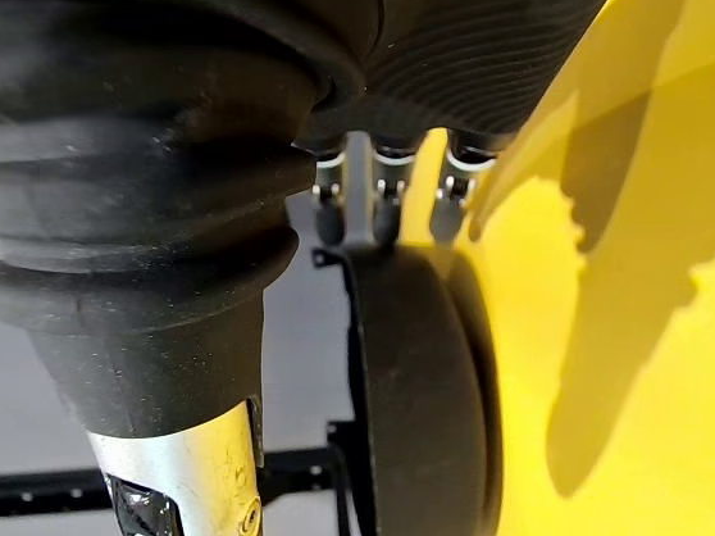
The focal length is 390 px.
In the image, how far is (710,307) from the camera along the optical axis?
0.315 feet

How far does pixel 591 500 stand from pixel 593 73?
0.135 metres

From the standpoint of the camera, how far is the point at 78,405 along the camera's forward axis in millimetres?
66

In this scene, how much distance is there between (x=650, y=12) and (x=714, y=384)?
0.314 ft

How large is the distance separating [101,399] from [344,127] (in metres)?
0.078

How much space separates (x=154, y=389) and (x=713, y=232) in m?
0.127

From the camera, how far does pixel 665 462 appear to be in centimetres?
10.5

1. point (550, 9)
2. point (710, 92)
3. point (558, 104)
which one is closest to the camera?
point (550, 9)

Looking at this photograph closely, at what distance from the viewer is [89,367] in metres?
0.061

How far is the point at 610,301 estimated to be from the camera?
0.395 feet

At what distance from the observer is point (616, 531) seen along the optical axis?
118mm

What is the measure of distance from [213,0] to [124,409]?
6.4 cm

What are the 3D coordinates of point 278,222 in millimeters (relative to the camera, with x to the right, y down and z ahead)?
(-15, -8, 71)

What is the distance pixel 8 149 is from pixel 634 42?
14.3 cm

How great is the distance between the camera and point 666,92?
10.5 cm

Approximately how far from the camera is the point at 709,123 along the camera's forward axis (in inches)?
3.78

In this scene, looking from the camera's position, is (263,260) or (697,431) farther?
(697,431)

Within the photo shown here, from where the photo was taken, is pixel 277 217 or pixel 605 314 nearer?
pixel 277 217

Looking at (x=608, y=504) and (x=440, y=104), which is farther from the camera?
(x=608, y=504)

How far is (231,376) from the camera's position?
7.2cm

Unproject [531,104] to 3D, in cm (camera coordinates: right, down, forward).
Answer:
(3.9, -3.7, 9.1)

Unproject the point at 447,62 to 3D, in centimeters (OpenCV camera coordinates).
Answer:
(1.7, -3.8, 7.4)

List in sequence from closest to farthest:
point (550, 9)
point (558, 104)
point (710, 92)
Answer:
point (550, 9) → point (710, 92) → point (558, 104)
